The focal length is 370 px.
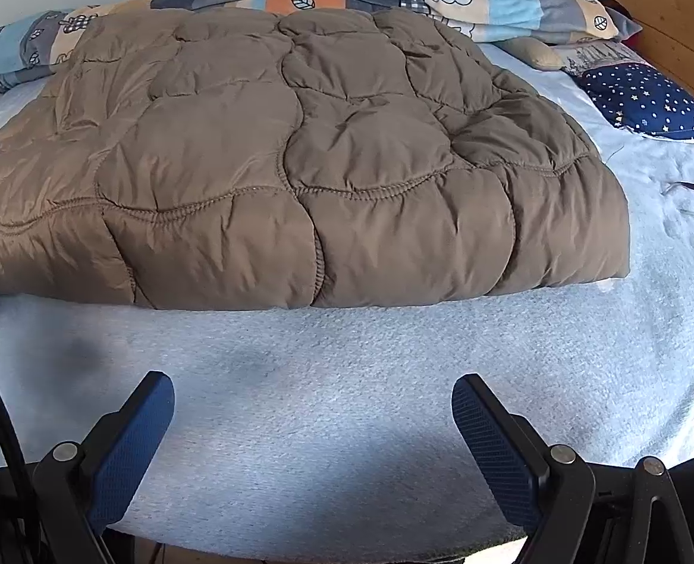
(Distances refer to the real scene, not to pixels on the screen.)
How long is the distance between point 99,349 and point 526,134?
0.29 meters

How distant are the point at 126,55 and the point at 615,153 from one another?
2.000 feet

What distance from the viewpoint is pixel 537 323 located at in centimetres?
21.2

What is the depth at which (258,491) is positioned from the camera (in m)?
0.15

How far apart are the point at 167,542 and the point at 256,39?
1.140 ft

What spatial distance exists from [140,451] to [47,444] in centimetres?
15.2

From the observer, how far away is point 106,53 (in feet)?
0.76

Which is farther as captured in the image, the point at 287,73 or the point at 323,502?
the point at 287,73

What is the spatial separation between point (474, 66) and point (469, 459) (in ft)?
0.95

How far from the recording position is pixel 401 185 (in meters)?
0.16

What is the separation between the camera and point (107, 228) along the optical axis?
143mm

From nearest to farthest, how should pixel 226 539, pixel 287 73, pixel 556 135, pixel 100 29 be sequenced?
pixel 226 539 → pixel 556 135 → pixel 287 73 → pixel 100 29

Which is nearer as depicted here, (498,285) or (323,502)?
(323,502)

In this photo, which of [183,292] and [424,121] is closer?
[183,292]

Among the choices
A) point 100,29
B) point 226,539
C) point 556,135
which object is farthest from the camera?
point 100,29

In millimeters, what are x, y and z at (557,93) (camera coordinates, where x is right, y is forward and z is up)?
(401, 530, 341)

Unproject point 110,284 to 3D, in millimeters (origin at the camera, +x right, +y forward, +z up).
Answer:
(-121, 160, -2)

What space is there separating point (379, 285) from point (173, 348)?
0.403 ft

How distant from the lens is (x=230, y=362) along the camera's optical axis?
0.19 meters

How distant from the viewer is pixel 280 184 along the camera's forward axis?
0.526 feet

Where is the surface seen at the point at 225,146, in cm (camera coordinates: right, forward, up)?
(-6.0, 16.5, 6.7)

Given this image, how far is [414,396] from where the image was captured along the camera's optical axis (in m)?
0.19

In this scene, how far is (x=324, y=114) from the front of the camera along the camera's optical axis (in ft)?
0.64
